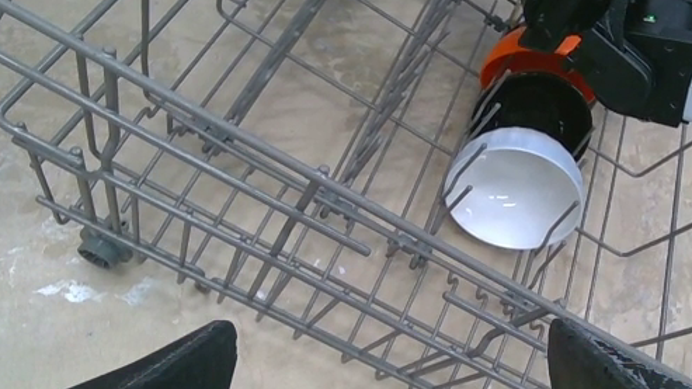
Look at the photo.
**Question:** To grasp the white bowl located at (524, 179), what opening width is needed?
**Answer:** about 4.6 in

